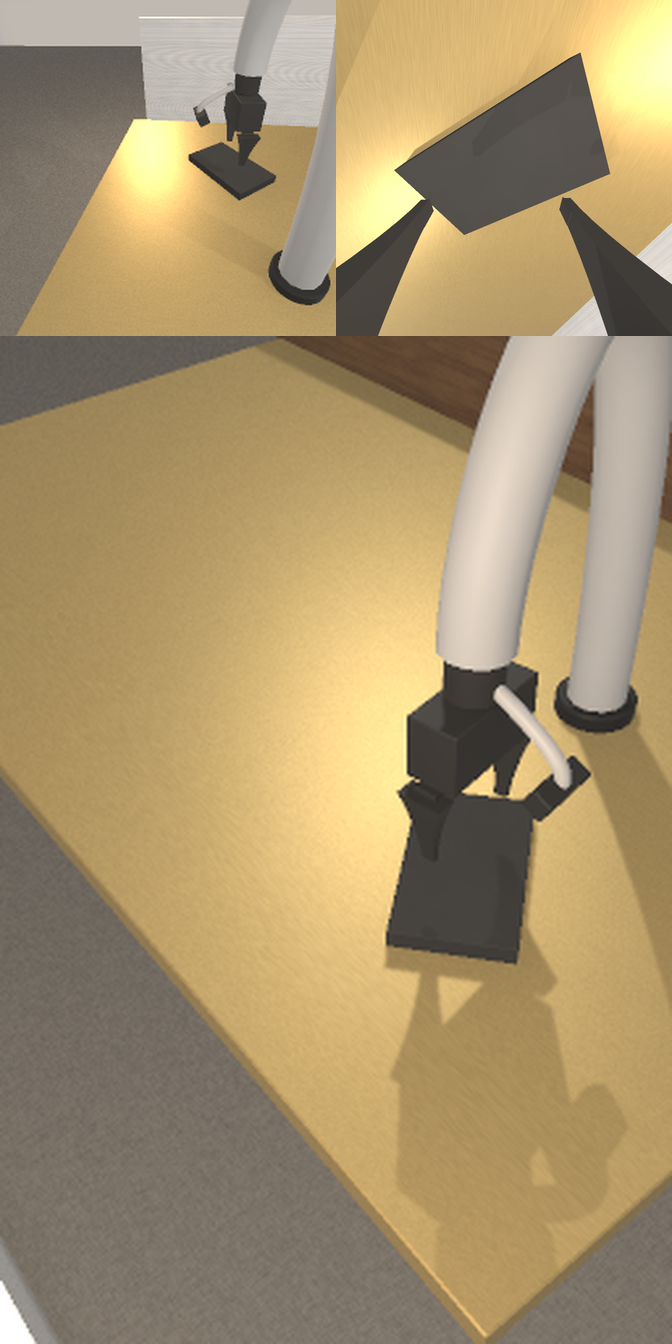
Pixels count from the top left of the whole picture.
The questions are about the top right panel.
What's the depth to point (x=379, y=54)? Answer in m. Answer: 0.116
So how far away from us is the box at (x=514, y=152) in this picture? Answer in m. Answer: 0.137
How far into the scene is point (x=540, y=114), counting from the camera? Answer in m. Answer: 0.120
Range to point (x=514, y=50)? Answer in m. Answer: 0.116
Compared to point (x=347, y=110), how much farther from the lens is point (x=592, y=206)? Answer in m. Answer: 0.064
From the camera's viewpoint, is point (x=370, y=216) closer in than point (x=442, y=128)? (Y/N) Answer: N
